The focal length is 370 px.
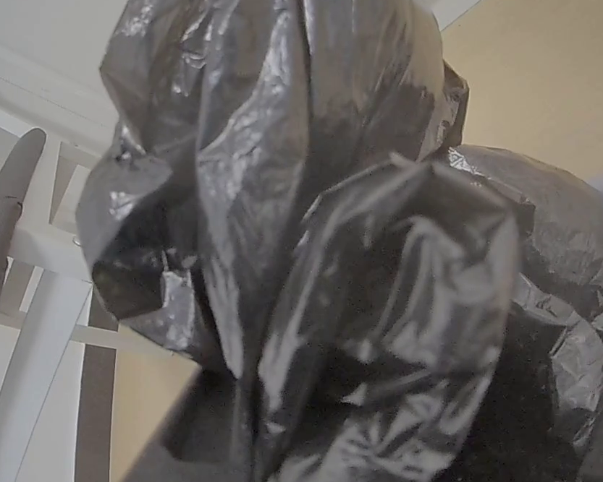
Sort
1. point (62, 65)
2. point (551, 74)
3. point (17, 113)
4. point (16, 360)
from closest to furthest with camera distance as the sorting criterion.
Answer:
point (16, 360), point (551, 74), point (62, 65), point (17, 113)

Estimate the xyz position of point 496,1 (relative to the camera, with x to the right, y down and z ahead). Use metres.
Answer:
(0.297, -0.324, 0.438)

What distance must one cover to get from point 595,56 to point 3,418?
0.696m

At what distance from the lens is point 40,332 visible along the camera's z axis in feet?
0.847

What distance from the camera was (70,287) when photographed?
26.2cm

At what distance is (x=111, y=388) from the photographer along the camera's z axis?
994mm

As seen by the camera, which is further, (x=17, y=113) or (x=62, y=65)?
(x=17, y=113)

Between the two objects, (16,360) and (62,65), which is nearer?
(16,360)

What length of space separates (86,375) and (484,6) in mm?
1233

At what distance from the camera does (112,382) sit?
39.47 inches

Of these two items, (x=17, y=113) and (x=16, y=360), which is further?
(x=17, y=113)

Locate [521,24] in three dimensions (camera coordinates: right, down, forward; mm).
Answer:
(309, -268, 411)

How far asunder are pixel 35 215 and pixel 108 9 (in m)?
0.312

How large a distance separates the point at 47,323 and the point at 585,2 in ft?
2.176

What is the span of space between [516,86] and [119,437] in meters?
1.142

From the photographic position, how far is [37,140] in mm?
402

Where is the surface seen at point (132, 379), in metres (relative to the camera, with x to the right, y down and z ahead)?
(-0.421, 0.381, 0.934)

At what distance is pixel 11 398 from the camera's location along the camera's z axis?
0.260m

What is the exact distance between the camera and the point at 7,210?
212mm

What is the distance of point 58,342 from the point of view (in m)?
0.272

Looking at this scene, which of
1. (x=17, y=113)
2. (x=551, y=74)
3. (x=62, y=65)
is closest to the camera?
(x=551, y=74)

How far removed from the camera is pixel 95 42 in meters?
0.419

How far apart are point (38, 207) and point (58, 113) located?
37.8cm
